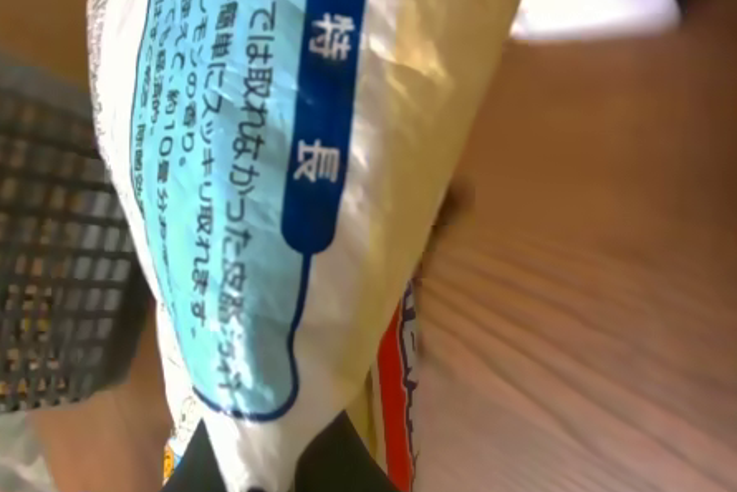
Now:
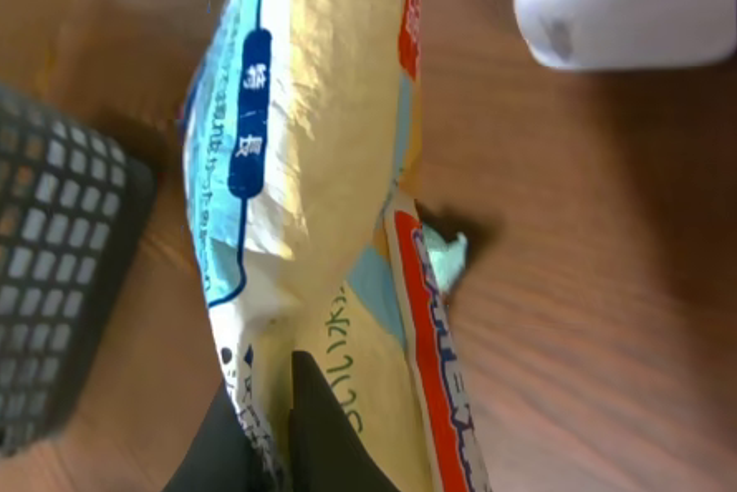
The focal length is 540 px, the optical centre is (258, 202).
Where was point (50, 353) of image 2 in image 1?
[103, 313]
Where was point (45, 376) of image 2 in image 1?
[100, 334]
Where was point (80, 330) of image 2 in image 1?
[127, 294]
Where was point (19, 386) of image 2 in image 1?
[77, 342]
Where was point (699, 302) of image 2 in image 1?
[640, 265]
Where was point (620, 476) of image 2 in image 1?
[559, 429]
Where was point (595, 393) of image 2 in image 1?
[543, 352]
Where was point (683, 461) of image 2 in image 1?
[613, 415]
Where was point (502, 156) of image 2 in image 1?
[476, 126]
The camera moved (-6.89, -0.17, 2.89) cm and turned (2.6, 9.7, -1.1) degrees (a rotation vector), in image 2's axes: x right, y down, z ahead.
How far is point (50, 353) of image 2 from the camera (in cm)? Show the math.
Same point in image 1: (103, 313)
Lens distortion: small
Without the rotation = (103, 313) rotated by (-2.6, -9.7, 1.1) degrees = (-7, 343)
Parallax in x = -7 − 50 = -57 px
Pixels from centre = -7 − 258 = -265 px
Depth = (focal length × move right − pixels from centre × move ahead) ÷ parallax = (540 × (-6.89) − (-265) × 2.89) ÷ (-57) = (-3720.6 − (-765.85)) ÷ (-57) = -2954.75 ÷ (-57) = 51.8 cm
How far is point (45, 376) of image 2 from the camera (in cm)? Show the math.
Same point in image 1: (100, 334)
Lens distortion: small
Without the rotation = (100, 334) rotated by (-2.6, -9.7, 1.1) degrees = (-11, 366)
Parallax in x = -11 − 45 = -56 px
Pixels from centre = -11 − 258 = -269 px
Depth = (focal length × move right − pixels from centre × move ahead) ÷ parallax = (540 × (-6.89) − (-269) × 2.89) ÷ (-56) = (-3720.6 − (-777.41)) ÷ (-56) = -2943.19 ÷ (-56) = 52.6 cm
